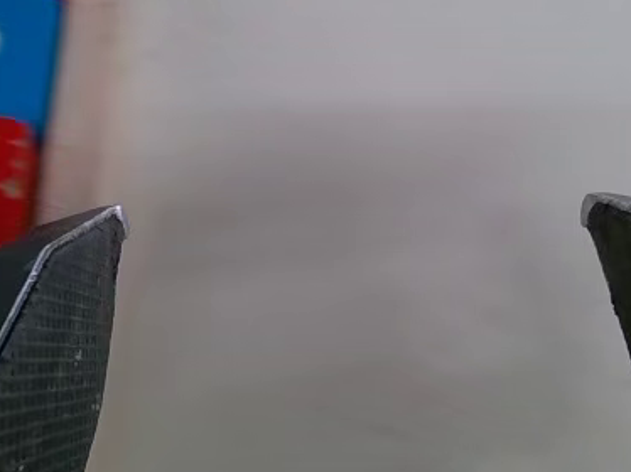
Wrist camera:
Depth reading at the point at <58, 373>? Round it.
The camera sees the point at <58, 373> at a depth of 7cm.
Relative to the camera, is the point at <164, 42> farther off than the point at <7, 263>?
Yes
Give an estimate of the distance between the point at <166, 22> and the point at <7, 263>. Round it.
The point at <166, 22> and the point at <7, 263> sit about 8cm from each other.
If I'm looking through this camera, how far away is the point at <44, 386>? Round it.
In this image, the depth of the point at <44, 386> is roughly 7cm.
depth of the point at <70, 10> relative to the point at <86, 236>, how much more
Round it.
The depth of the point at <70, 10> exceeds that of the point at <86, 236> by 4cm.
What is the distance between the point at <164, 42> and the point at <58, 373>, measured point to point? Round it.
Going straight from the point at <164, 42> to the point at <58, 373> covers 8cm.
